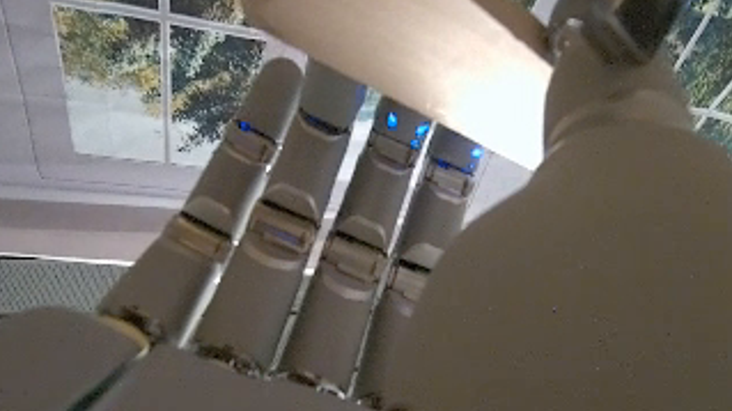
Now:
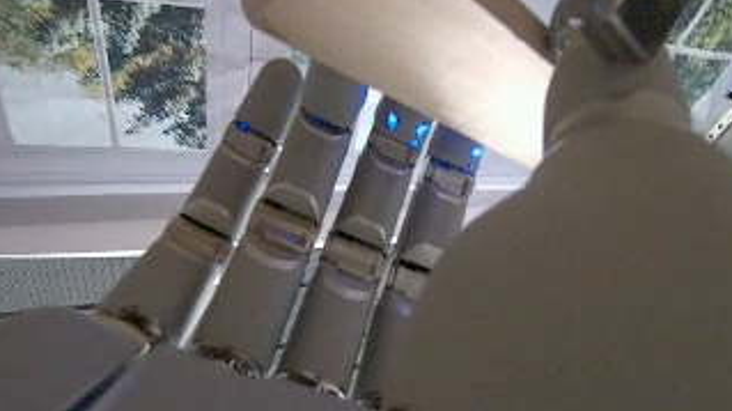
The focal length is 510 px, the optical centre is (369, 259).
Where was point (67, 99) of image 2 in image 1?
[128, 115]
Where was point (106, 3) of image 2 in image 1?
[177, 30]
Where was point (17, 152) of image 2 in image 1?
[75, 160]
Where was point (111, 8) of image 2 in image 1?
[180, 34]
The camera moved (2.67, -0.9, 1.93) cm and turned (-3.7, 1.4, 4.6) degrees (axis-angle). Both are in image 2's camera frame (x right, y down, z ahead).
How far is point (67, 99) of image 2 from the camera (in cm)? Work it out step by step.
Match in image 1: (128, 115)
Lens distortion: small, but non-square pixels can throw off triangulation
Estimated depth ~ 63.6 cm
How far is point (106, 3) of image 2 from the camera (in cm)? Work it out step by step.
Match in image 1: (177, 30)
Lens distortion: small, but non-square pixels can throw off triangulation
Estimated depth ~ 56.6 cm
